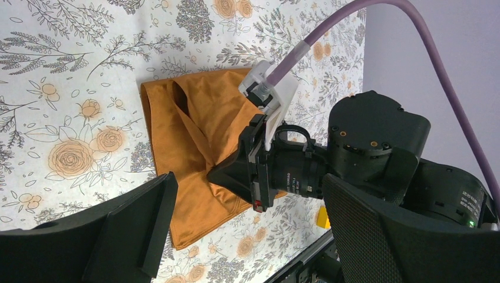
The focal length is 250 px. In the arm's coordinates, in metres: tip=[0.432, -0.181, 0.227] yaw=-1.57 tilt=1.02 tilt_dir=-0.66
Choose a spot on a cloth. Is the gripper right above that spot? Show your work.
Cloth: at (198, 111)
Spot straight below the gripper: (122, 142)
Offset right in the image: about 0.102 m
Offset up in the image: about 0.036 m
Image right, in the arm's axes = (cos(yaw), sin(yaw)) = (cos(-1.57), sin(-1.57)) = (0.001, -1.000)
Image up, in the arm's axes = (-sin(yaw), cos(yaw)) = (1.000, 0.001)
Move = offset right * image right + offset up * image up = 0.102 * (0.001, -1.000) + 0.036 * (1.000, 0.001) = (0.036, -0.102) m
Goal = tip + move = (0.432, -0.181) + (0.036, -0.102) = (0.468, -0.283) m
Length of the move = sqrt(0.036^2 + (-0.102)^2) = 0.108 m
Lined up (within 0.02 m)? 0.108 >= 0.02, so no
